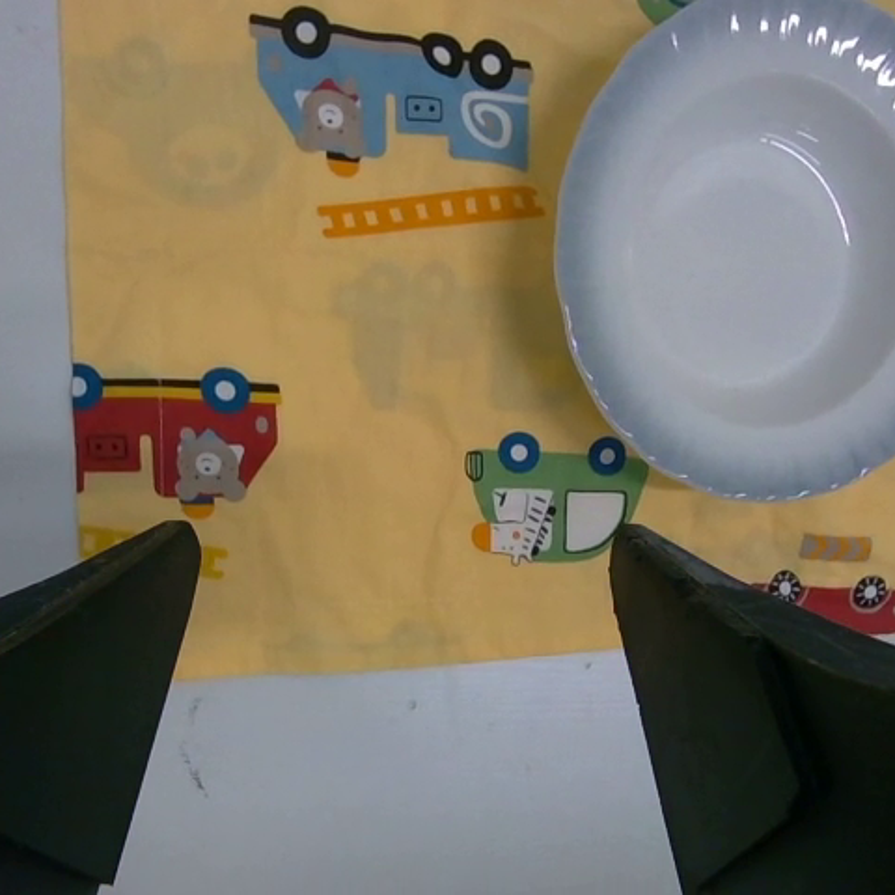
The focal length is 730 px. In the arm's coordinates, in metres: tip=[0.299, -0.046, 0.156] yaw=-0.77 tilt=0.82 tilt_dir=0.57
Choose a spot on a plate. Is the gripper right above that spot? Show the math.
Plate: pixel (778, 219)
Going straight down, the gripper lands at: (327, 463)
Error right in the image ~ 0.198 m
Error up in the image ~ 0.104 m
Image right, in the arm's axes = (cos(yaw), sin(yaw)) = (cos(-0.77), sin(-0.77)) = (0.718, -0.696)
Image up, in the arm's axes = (-sin(yaw), cos(yaw)) = (0.696, 0.718)
Move = error right * image right + error up * image up = 0.198 * (0.718, -0.696) + 0.104 * (0.696, 0.718) = (0.215, -0.063) m
Goal = tip + move = (0.299, -0.046) + (0.215, -0.063) = (0.514, -0.109) m
Length of the move = sqrt(0.215**2 + (-0.063)**2) = 0.224 m
Lined up (within 0.02 m)? 0.224 >= 0.02, so no
